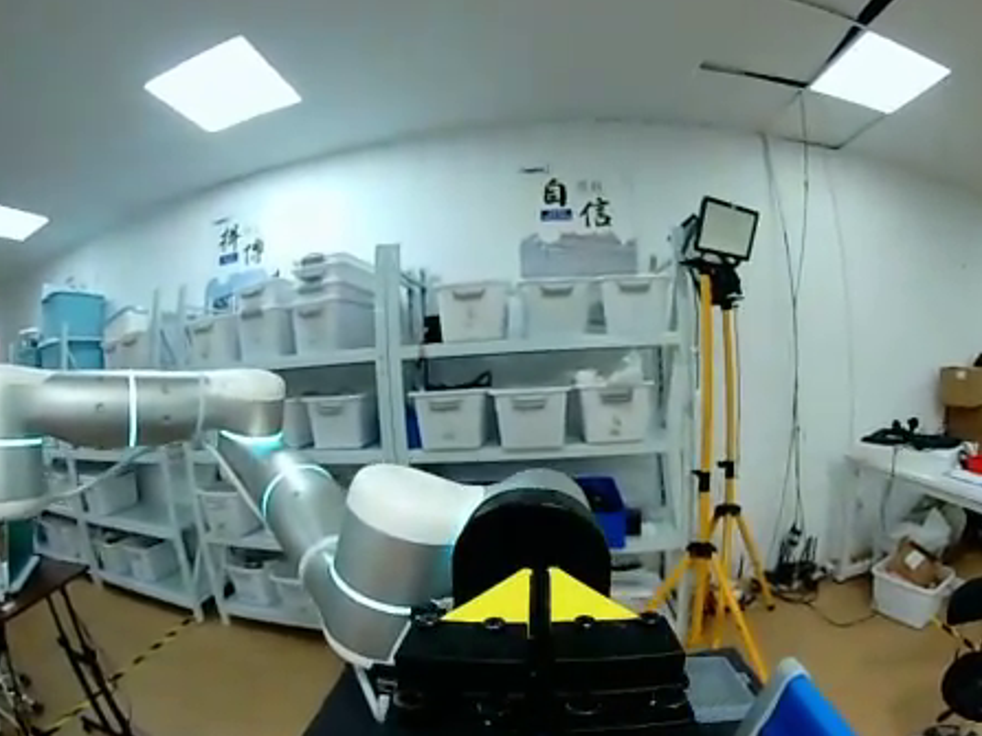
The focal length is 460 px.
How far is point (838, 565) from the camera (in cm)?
219.9
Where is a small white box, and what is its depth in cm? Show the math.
Position in the image: (530, 414)
Opposite edges: (497, 417), (565, 417)
Size in pixels = 565 - 497 = 68 px
True size ≈ 25.1 cm
Depth = focal length · true size / size in pixels = 460 · 25.1 / 68 = 169.8 cm
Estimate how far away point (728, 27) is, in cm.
130.9
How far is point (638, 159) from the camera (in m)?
2.239
